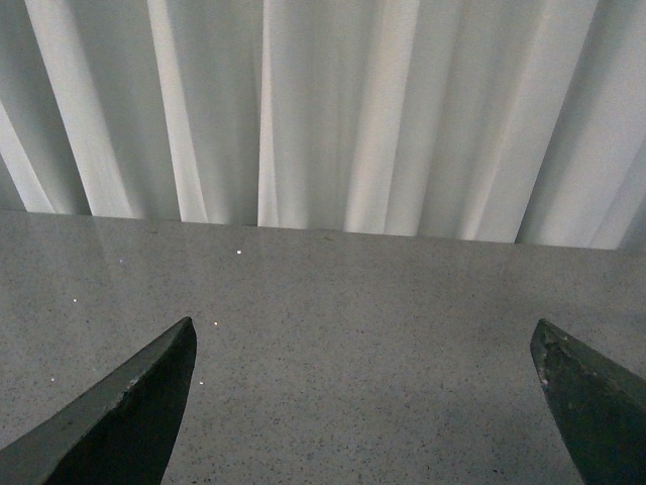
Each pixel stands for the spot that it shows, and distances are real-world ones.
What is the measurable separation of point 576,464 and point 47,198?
31.26 inches

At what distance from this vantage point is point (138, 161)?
2.145ft

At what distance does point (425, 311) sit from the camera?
510 millimetres

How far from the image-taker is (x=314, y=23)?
0.52 metres

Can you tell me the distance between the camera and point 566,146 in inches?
23.06

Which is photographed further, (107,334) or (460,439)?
(107,334)

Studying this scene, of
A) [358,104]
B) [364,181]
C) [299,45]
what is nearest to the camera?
[299,45]

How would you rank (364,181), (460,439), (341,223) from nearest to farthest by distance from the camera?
(460,439) → (364,181) → (341,223)

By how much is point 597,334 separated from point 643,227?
0.29 m

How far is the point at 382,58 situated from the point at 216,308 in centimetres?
38.8

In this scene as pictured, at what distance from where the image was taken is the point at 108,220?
68.8cm

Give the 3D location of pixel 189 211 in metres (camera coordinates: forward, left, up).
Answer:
(0.678, 0.225, 0.062)

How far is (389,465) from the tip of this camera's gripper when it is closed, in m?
0.29

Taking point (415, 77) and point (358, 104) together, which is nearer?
point (415, 77)

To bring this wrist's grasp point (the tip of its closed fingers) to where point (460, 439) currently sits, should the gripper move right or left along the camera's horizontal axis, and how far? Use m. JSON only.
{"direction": "right", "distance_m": 0.116}

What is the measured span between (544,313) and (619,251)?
256 mm

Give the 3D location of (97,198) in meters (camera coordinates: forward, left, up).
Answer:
(0.677, 0.381, 0.085)

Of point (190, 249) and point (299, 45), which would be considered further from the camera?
point (190, 249)

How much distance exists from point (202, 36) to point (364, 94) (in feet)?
0.76

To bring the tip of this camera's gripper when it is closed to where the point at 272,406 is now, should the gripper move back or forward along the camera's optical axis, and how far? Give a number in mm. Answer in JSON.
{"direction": "forward", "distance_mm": 284}

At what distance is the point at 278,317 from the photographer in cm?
49.4

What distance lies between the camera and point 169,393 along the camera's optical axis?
0.08m

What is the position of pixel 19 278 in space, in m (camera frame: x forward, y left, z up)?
(0.547, 0.416, -0.041)

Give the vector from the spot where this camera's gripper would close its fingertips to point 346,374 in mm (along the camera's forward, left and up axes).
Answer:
(320, -16, -110)

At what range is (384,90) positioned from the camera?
54.3cm

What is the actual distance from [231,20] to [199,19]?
0.04 metres

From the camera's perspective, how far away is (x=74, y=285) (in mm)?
537
